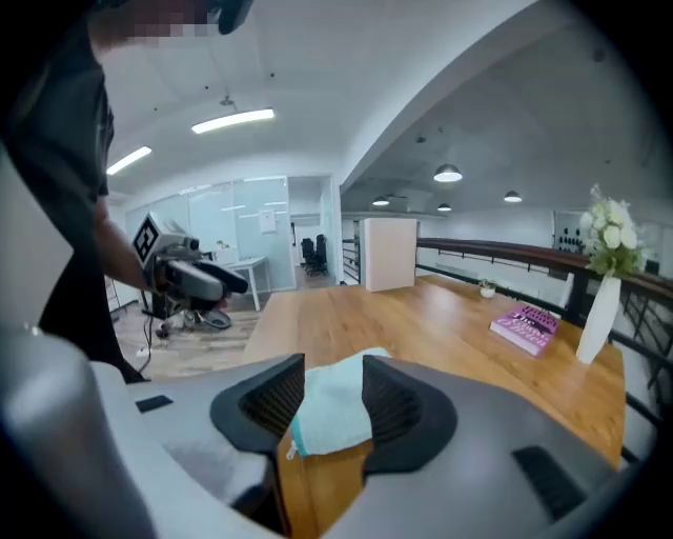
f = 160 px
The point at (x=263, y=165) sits 248 centimeters from the camera.
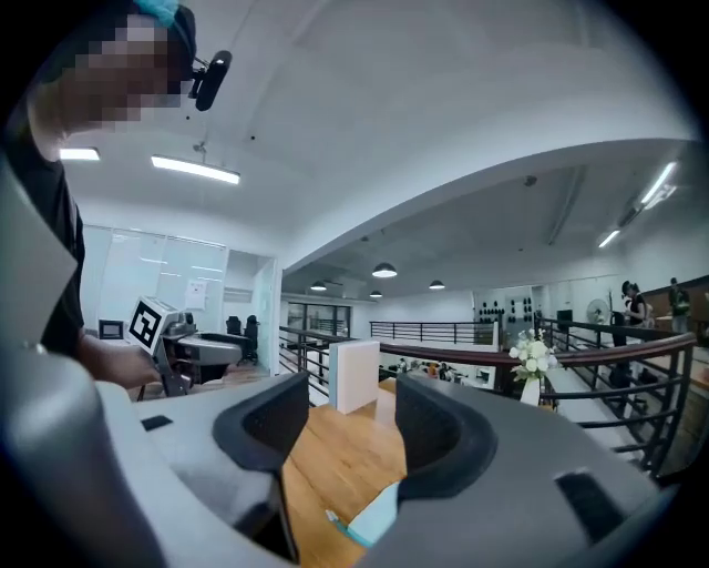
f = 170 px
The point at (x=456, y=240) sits 379 centimeters from the camera.
